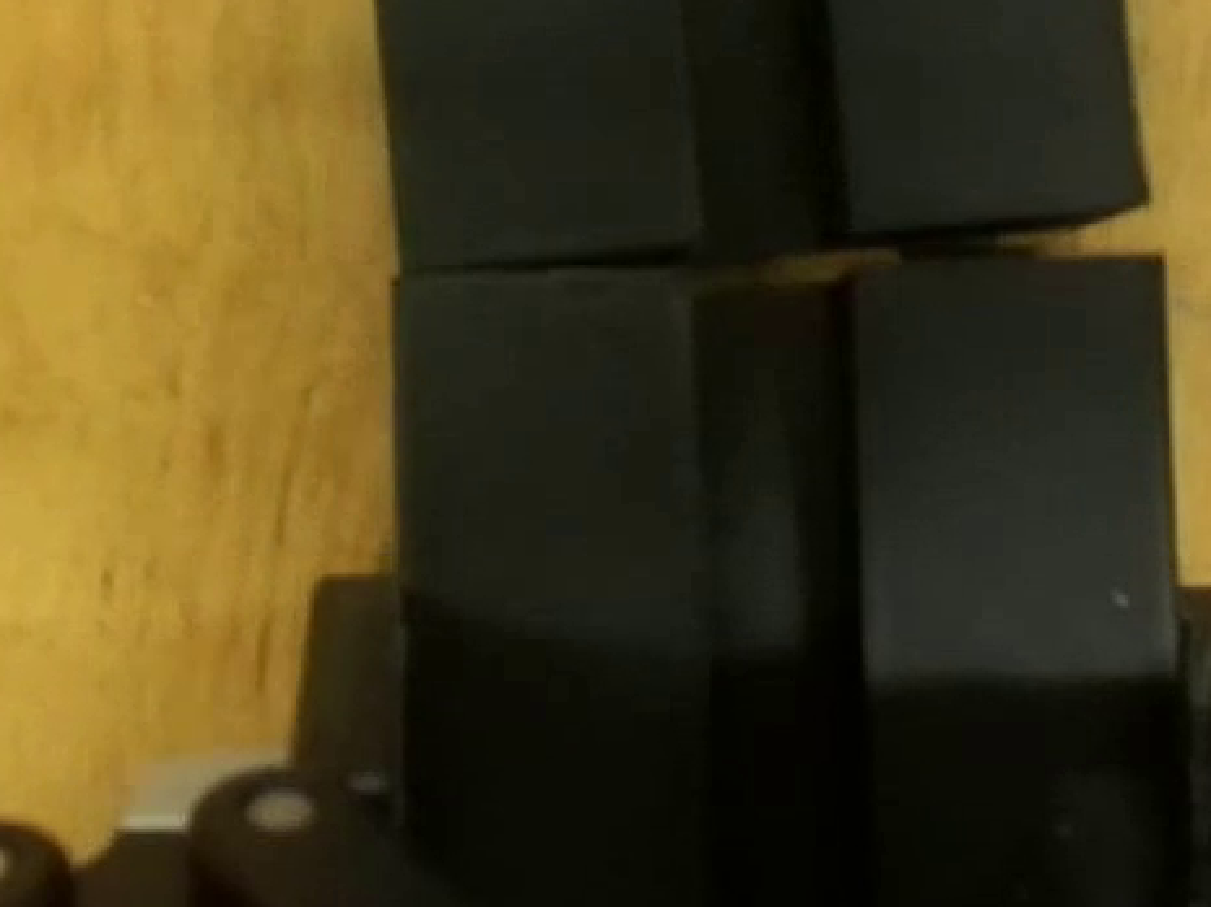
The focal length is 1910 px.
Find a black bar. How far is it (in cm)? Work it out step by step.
Pixel: (1014, 367)
Edge pixels: (870, 681), (1174, 670)
Size in pixels = sqrt((1174 - 870)**2 + (681 - 670)**2) = 304 px
Real size ~ 2.4 cm
Depth = focal length * real size / size in pixels = 1910 * 2.4 / 304 = 15.1 cm
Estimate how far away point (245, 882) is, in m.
0.113
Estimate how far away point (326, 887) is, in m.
0.110
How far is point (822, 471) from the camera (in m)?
0.158
